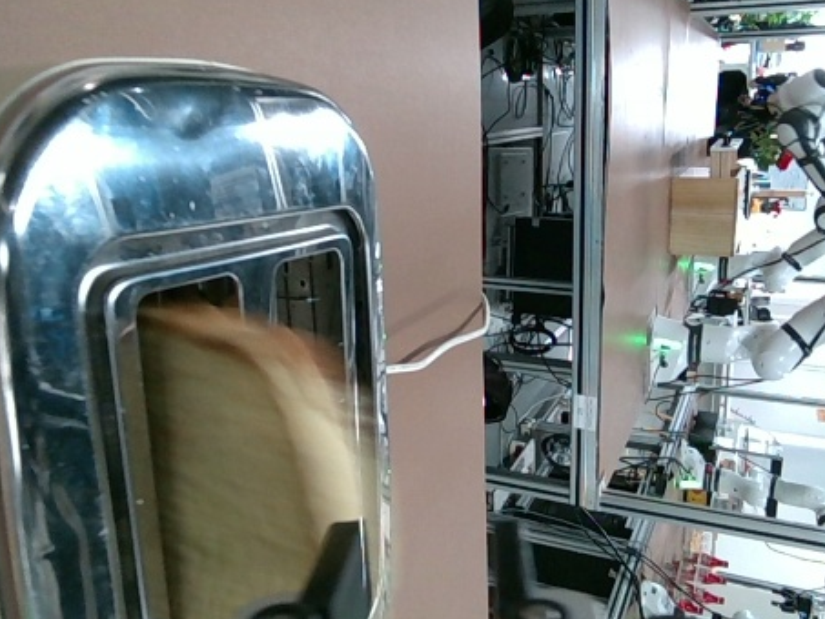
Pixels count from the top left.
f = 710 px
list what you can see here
A chrome toaster with a slice of bread, a white cord, dark gripper fingers, a pinkish-brown tabletop, metal framing, cables, a wooden box and white robot arms.
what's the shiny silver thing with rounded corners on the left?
a toaster
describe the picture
A sideways wrist-camera view of a gripper with a blurry slice of bread at a shiny toaster on a table, with white robot arms and cable-filled metal frames in the background.
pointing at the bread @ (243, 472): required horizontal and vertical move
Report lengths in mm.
left by 46 mm, up by 17 mm
